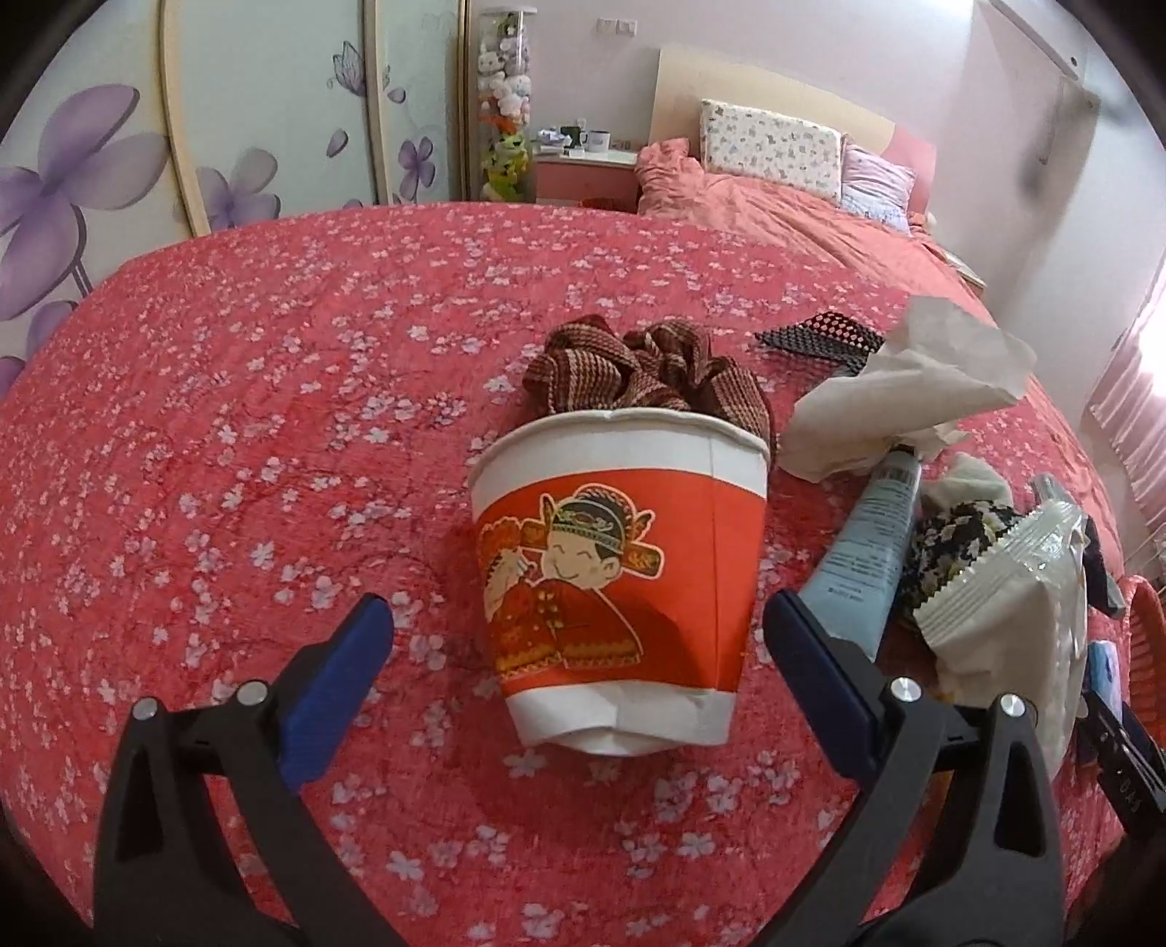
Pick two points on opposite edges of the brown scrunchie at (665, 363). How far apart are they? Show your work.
Actual size ≈ 8.7 cm
Edge pixels: (544, 351), (767, 400)
Apparent size = √((767 - 544)² + (400 - 351)²) = 228 px
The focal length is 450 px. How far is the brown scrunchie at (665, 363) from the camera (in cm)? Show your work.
Distance from the camera = focal length × actual size / apparent size = 450 × 8.7 / 228 = 17.2 cm
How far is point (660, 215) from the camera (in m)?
1.101
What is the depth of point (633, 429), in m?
0.119
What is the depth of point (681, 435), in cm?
11.8
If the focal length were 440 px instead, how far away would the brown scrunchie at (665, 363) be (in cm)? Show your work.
Distance from the camera = focal length × actual size / apparent size = 440 × 8.7 / 228 = 16.8 cm
